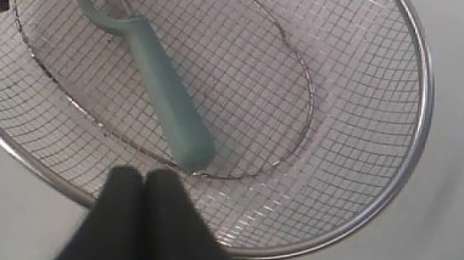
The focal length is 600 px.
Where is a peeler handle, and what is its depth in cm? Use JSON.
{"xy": [191, 146], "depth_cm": 34.9}
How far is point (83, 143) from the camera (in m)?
0.362
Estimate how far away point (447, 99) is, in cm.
35.8
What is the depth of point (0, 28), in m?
0.386
